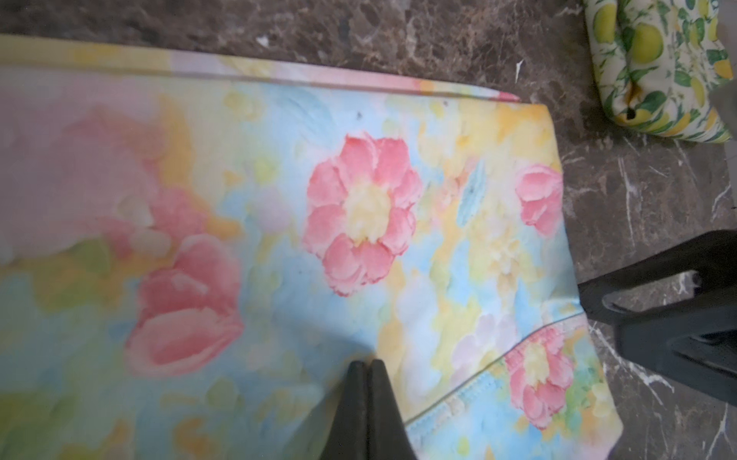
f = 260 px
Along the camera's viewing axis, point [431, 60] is 13 cm out.
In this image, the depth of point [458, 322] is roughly 11 cm.
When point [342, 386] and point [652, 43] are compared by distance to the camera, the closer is point [342, 386].
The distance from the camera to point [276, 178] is 8 cm.
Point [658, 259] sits 14 cm from the camera.
